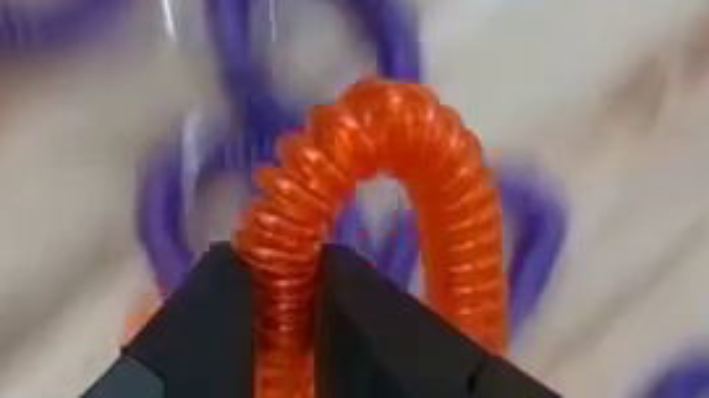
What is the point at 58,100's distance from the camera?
17.3 cm

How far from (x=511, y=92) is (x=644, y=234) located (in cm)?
5.2

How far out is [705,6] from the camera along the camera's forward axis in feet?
0.707

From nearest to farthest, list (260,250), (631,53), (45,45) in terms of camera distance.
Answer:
(260,250) < (45,45) < (631,53)

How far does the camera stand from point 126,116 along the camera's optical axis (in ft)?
0.585

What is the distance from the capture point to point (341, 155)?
0.319 ft

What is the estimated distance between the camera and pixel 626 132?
21.5 centimetres

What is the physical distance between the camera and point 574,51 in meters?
0.207

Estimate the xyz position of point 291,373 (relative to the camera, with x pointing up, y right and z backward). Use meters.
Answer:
(-0.020, -0.007, -0.097)

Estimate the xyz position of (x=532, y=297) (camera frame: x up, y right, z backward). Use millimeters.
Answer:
(-23, 41, -212)

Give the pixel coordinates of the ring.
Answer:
(278, 331)

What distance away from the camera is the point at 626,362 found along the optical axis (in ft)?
0.756

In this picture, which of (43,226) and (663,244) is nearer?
(43,226)

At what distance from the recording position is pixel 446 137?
0.103 m

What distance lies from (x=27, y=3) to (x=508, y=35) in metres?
0.108

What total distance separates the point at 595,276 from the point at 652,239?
0.68 inches

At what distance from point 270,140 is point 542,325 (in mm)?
86

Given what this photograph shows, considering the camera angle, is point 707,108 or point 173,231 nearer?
point 173,231
